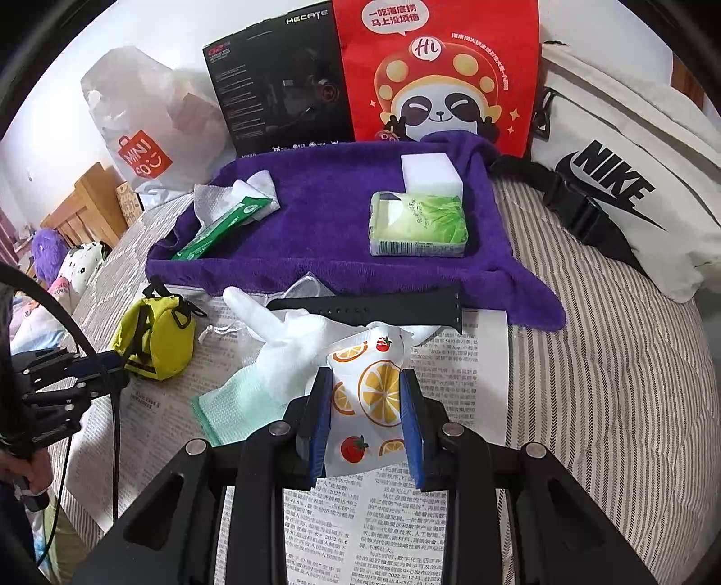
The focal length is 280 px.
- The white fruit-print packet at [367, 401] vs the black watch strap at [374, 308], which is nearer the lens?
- The white fruit-print packet.
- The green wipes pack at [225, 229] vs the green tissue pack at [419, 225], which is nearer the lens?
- The green tissue pack.
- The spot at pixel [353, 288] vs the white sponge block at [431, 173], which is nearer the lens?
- The spot at pixel [353, 288].
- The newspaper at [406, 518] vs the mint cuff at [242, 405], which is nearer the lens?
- The newspaper.
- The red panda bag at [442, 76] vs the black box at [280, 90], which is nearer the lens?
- The red panda bag.
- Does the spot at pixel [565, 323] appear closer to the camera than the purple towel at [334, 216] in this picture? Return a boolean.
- True
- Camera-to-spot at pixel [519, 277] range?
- 15.2 centimetres.
